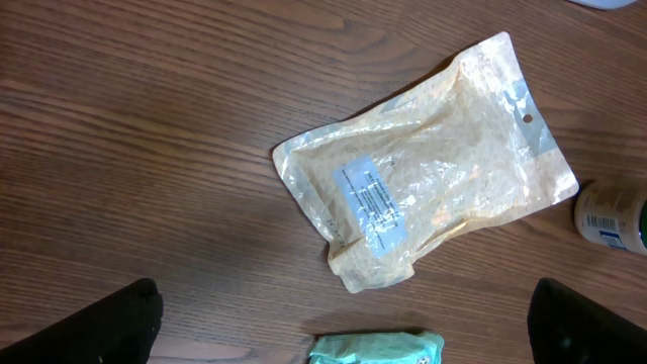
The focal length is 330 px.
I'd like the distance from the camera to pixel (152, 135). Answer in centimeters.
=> 24.5 cm
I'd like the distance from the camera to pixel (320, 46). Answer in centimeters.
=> 26.9 cm
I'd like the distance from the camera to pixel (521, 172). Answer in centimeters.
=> 28.2 cm
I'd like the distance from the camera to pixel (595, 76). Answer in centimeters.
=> 33.3 cm
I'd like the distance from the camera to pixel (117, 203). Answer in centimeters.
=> 24.3 cm
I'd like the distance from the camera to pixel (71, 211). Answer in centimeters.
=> 23.6 cm
